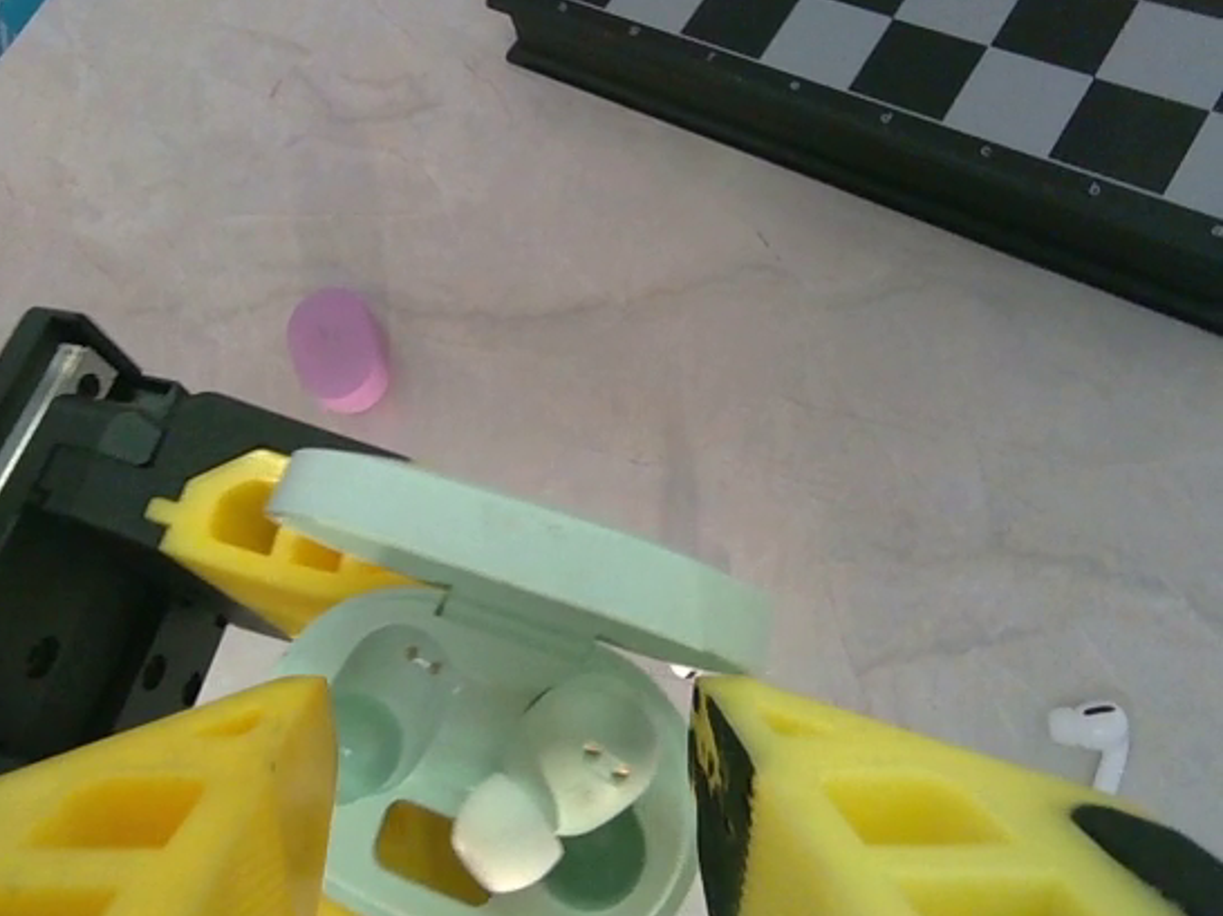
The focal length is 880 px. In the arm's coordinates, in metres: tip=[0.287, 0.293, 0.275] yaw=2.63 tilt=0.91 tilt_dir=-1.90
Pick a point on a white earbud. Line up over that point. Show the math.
White earbud: pixel (1094, 735)
Going straight down, the gripper lands at: (538, 730)
Gap right in the picture: about 0.136 m
Gap up in the picture: about 0.007 m
Picture right, in the arm's axes = (cos(yaw), sin(yaw)) = (cos(2.63), sin(2.63)) = (-0.872, 0.490)
Picture up, in the arm's axes = (-sin(yaw), cos(yaw)) = (-0.490, -0.872)
Move = gap right * picture right + gap up * picture up = 0.136 * (-0.872, 0.490) + 0.007 * (-0.490, -0.872) = (-0.122, 0.061) m
Goal = tip + move = (0.287, 0.293) + (-0.122, 0.061) = (0.165, 0.354) m
Distance to move = sqrt((-0.122)^2 + 0.061^2) = 0.136 m
Already lined up (within 0.02 m)? 0.136 >= 0.02, so no
